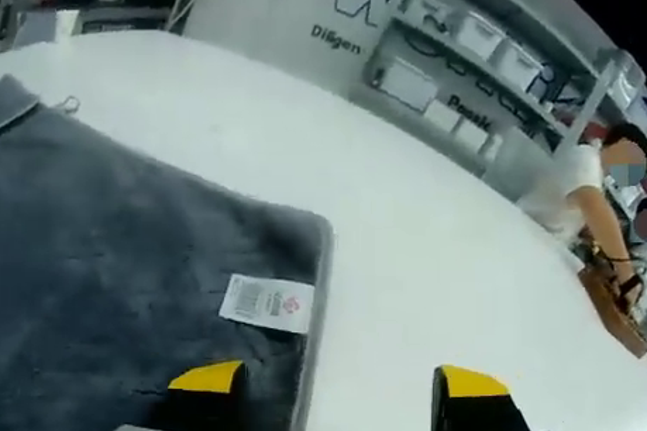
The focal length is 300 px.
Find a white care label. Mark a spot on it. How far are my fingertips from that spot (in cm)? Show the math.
Where the fingertips would meet: pixel (354, 354), depth ≈ 12.8 cm
White care label: pixel (268, 303), depth ≈ 16.6 cm
Ahead = object depth − fingertip depth = 16.6 − 12.8 = 3.8 cm
Right of the fingertips ≈ -4.6 cm
Down from the fingertips ≈ -1.4 cm
Straight-line distance = √(ahead² + right² + down²) = √(3.8² + (-4.6)² + (-1.4)²) = 6.1 cm
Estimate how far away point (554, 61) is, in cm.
168.1
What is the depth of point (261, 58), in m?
2.229
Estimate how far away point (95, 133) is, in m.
0.215
